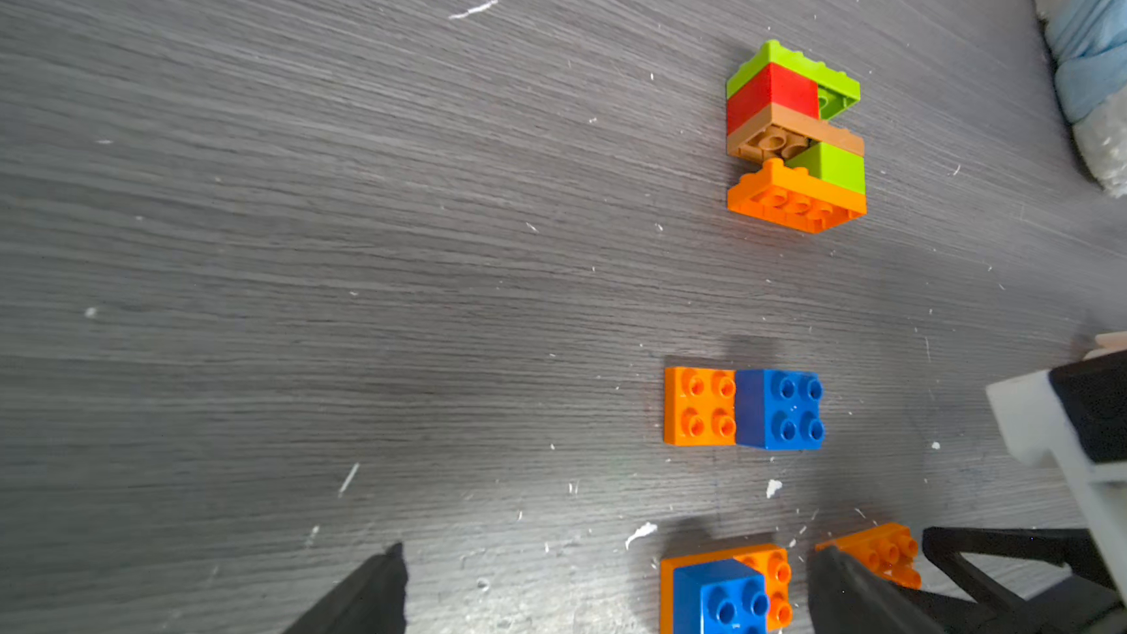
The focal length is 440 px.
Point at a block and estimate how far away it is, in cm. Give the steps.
Pixel: (700, 392)
Opposite edges: (700, 368), (700, 445)
Apparent size = 445 - 368 = 77 px
Real size: about 3.1 cm
Depth = focal length * real size / apparent size = 440 * 3.1 / 77 = 17.7 cm
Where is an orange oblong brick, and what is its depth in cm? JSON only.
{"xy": [779, 194], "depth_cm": 20.9}
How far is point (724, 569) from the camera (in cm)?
17.7
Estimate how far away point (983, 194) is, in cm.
33.7
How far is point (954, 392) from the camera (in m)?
0.291
